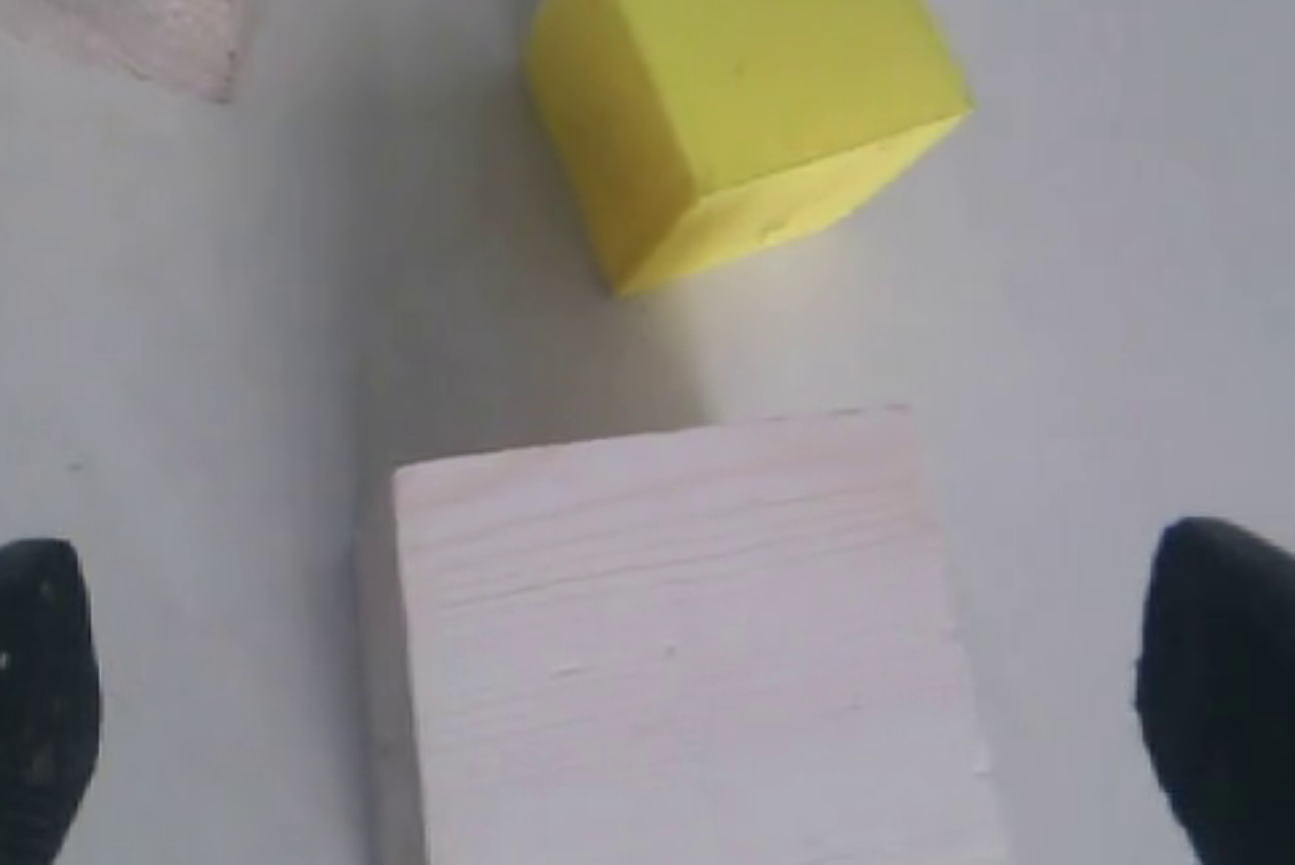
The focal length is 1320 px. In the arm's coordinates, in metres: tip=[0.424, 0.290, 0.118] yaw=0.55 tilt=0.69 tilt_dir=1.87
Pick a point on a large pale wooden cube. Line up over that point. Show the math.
Large pale wooden cube: at (670, 673)
Where the gripper would land: (502, 644)
Error right in the picture ≈ 0.024 m
Error up in the picture ≈ -0.004 m
Picture right, in the arm's axes = (cos(yaw), sin(yaw)) = (cos(0.55), sin(0.55)) = (0.853, 0.523)
Picture up, in the arm's axes = (-sin(yaw), cos(yaw)) = (-0.523, 0.853)
Move = error right × picture right + error up × picture up = 0.024 × (0.853, 0.523) + (-0.004) × (-0.523, 0.853) = (0.023, 0.009) m
New position = tip + move = (0.424, 0.290) + (0.023, 0.009) = (0.447, 0.299) m
Length of the move = √(0.023² + 0.009²) = 0.025 m
Already lined up (within 0.02 m)? 0.025 ≥ 0.02, so no
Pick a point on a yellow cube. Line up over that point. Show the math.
Yellow cube: at (742, 68)
Where the gripper would land: (502, 644)
Error right in the picture ≈ 0.044 m
Error up in the picture ≈ 0.102 m
Picture right, in the arm's axes = (cos(yaw), sin(yaw)) = (cos(0.55), sin(0.55)) = (0.853, 0.523)
Picture up, in the arm's axes = (-sin(yaw), cos(yaw)) = (-0.523, 0.853)
Move = error right × picture right + error up × picture up = 0.044 × (0.853, 0.523) + 0.102 × (-0.523, 0.853) = (-0.016, 0.110) m
New position = tip + move = (0.424, 0.290) + (-0.016, 0.110) = (0.408, 0.400) m
Length of the move = √((-0.016)² + 0.110²) = 0.111 m
Already lined up (within 0.02 m)? 0.111 ≥ 0.02, so no
